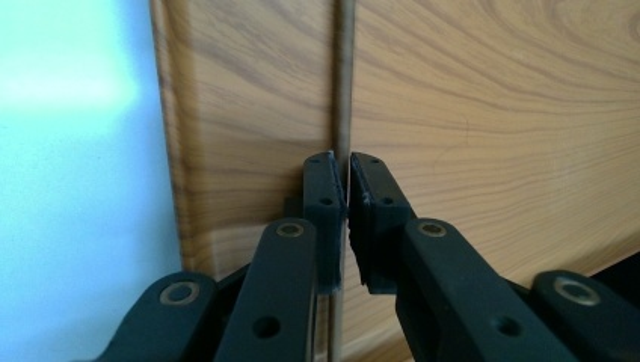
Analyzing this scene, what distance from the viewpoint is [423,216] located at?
0.443 feet

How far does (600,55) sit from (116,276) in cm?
25.8

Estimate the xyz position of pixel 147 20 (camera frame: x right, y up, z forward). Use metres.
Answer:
(-0.045, 0.042, 0.085)

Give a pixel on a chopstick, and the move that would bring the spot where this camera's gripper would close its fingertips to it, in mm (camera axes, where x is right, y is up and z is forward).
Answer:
(344,91), offset (-2, 32, -2)

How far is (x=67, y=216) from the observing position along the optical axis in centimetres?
8.1

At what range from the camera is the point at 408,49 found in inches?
4.77

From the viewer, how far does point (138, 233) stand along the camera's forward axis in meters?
0.09

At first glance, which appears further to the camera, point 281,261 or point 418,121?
point 418,121

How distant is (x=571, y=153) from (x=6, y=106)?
241 millimetres

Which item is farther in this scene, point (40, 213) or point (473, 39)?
point (473, 39)

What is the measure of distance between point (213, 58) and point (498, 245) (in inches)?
6.05

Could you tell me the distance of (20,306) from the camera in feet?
0.26

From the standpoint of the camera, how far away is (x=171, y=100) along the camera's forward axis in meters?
0.08

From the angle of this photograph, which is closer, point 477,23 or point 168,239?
point 168,239

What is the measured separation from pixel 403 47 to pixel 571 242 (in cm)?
16.9

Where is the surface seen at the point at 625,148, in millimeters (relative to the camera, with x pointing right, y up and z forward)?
(206, 22, 219)

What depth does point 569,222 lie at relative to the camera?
0.637ft

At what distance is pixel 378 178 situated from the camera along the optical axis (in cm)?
8.4
